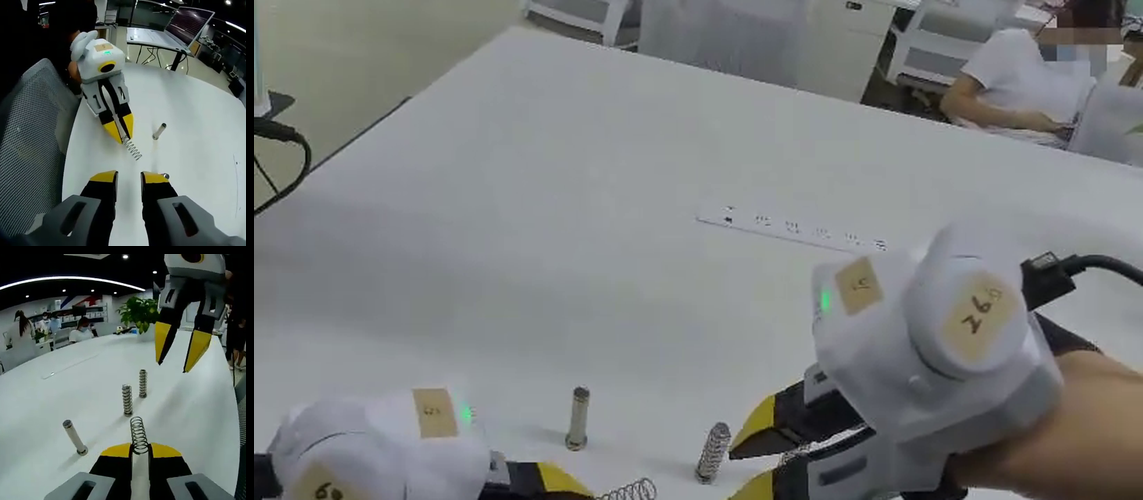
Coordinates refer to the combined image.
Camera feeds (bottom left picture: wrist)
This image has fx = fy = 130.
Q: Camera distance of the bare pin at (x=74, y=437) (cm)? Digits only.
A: 13.7
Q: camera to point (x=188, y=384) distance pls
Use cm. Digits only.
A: 29.2
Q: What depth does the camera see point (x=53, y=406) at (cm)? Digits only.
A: 26.3
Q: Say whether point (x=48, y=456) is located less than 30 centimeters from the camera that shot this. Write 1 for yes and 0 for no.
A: 1
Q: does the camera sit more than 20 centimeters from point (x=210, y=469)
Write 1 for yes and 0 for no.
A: 0
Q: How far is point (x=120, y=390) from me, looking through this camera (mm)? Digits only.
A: 300
